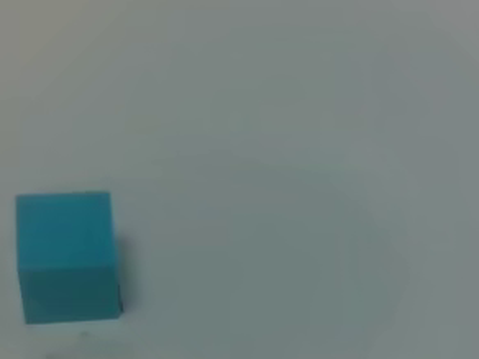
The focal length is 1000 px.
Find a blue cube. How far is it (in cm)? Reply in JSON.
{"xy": [68, 248], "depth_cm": 41.4}
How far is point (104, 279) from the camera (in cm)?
41.9
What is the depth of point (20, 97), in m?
0.527
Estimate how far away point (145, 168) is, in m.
0.503
